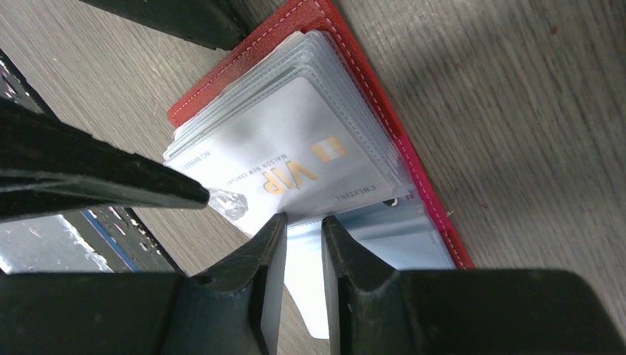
1. Report the depth value at the spot at 431,44. Report lengths in centimetres. No need to be exact.
Roughly 10 centimeters from the viewpoint.
2. Report the depth value at the white card @ 295,148. Report lengths in centimetres. No need to be exact.
Roughly 11 centimeters from the viewpoint.
3. Report the depth value at the spot at 77,222. Report lengths in centimetres. No need to be exact.
Roughly 30 centimeters from the viewpoint.
4. Report the depth value at the spot at 78,139. Report lengths in centimetres. No need to be exact.
Roughly 7 centimeters from the viewpoint.
5. Report the depth value at the spot at 618,155. Report lengths in centimetres. No need to be exact.
Roughly 9 centimeters from the viewpoint.
6. Report the depth value at the spot at 87,22. Report lengths in centimetres. No need to be exact.
Roughly 16 centimeters from the viewpoint.
7. How distant is the spot at 448,267 from the white card @ 295,148, in centimetres? No need to be exact.
I'd say 8 centimeters.
8. The spot at 38,138 is how far from the camera, in centimetres? No need to be exact.
It's 6 centimeters away.
